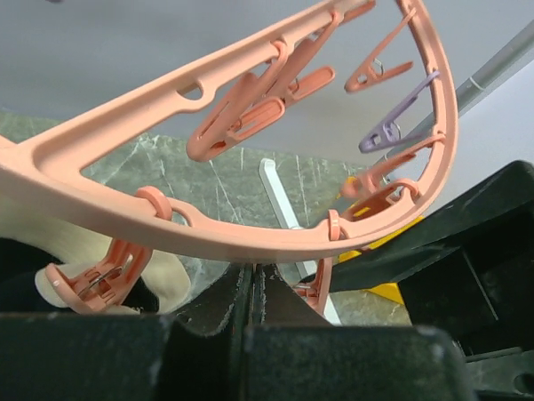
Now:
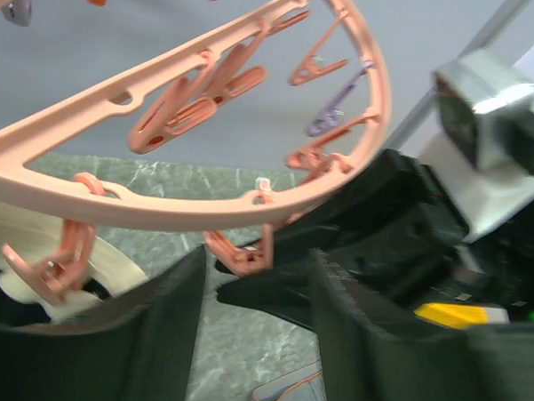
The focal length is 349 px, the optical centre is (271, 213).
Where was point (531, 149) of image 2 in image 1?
moved
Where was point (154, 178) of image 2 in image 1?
[154, 153]
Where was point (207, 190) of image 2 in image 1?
[210, 169]
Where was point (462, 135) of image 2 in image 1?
moved
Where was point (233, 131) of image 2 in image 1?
hidden
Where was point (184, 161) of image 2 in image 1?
[187, 136]
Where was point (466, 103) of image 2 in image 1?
moved
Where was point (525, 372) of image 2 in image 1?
on the gripper
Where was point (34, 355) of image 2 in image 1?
on the gripper
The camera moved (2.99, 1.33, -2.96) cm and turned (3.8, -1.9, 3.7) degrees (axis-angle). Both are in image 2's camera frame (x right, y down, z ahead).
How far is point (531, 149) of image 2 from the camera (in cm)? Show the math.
Match in image 1: it moved, so can't triangulate
Estimated depth ≈ 14.2 cm
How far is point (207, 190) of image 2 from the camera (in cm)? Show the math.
Match in image 1: (210, 169)
Lens distortion: small
Corrected for the turn = (210, 169) rotated by (-3.8, 1.9, -3.7) degrees = (220, 196)
Parallax in x = 220 - 207 = 13 px
Pixels from centre = 220 - 271 = -51 px
Depth = (focal length · move right - pixels from centre · move ahead) / parallax = (349 · 2.99 - (-51) · (-2.96)) / 13 = (1043.51 - 150.96) / 13 = 892.55 / 13 = 68.7 cm
